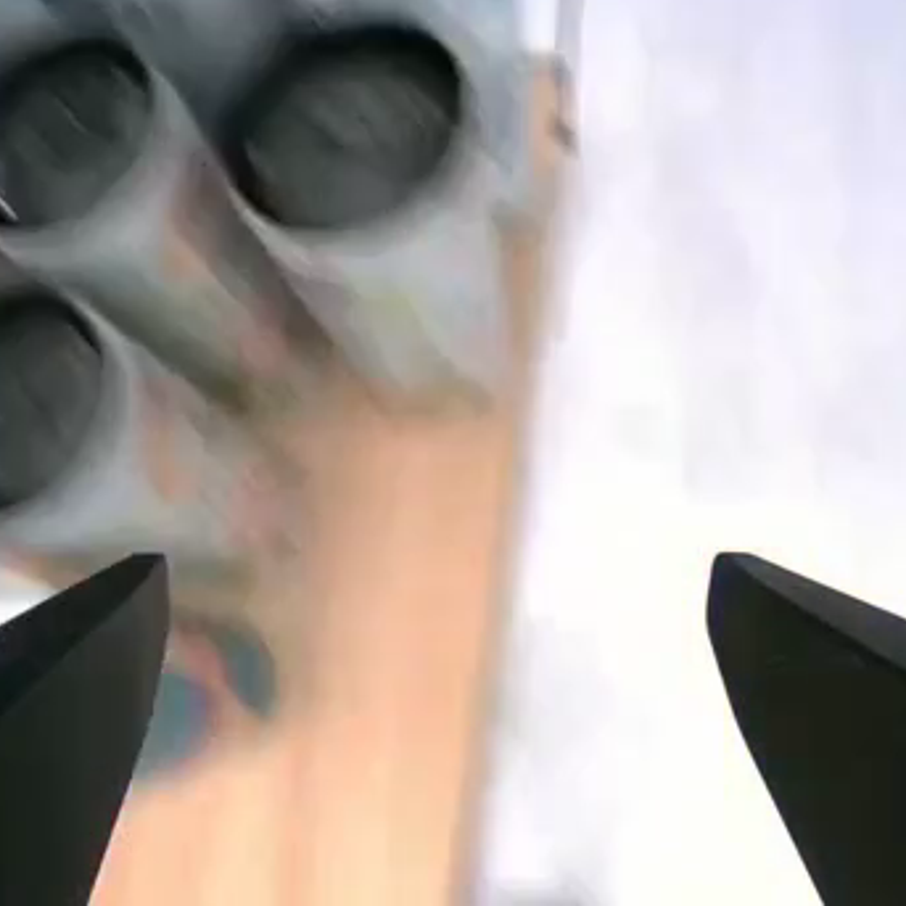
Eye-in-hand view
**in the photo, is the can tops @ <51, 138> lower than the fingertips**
no

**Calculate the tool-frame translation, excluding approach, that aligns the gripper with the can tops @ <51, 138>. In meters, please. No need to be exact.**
0.08 to the left / 0.05 up

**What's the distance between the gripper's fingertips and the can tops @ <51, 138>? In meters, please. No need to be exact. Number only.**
0.15

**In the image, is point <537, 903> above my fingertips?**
no

